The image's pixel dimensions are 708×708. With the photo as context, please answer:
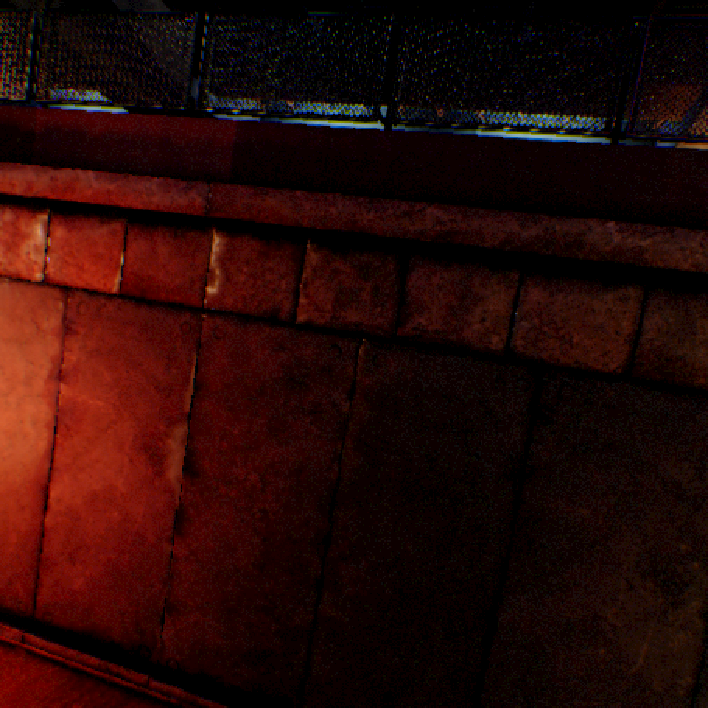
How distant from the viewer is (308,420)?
583cm

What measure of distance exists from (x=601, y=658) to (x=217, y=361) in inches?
212

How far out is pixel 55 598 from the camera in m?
6.87

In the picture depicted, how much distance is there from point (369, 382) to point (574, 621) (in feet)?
11.0

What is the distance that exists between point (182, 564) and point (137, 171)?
5.04 m

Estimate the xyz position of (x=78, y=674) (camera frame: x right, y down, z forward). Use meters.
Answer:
(-3.54, 4.15, 6.36)

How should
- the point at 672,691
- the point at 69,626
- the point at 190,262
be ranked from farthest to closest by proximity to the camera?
the point at 69,626 → the point at 190,262 → the point at 672,691

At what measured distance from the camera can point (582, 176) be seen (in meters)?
5.15

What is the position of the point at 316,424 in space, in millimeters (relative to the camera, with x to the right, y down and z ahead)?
(-422, 834, 5803)

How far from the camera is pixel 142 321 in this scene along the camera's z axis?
21.5 ft

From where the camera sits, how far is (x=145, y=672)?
20.6 ft

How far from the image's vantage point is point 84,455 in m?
6.81

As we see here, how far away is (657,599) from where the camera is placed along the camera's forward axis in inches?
182

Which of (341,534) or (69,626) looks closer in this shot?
(341,534)

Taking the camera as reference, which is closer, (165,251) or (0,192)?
(165,251)

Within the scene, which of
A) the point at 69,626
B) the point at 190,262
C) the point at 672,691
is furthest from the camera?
the point at 69,626

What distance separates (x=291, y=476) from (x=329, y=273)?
2411 mm

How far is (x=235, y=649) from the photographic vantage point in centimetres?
602

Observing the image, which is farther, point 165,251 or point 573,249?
point 165,251

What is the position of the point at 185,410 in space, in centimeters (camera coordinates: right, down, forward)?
(-207, 72, 632)

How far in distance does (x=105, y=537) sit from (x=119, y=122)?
5412mm

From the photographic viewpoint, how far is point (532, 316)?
5.06 meters

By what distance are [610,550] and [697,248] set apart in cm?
304
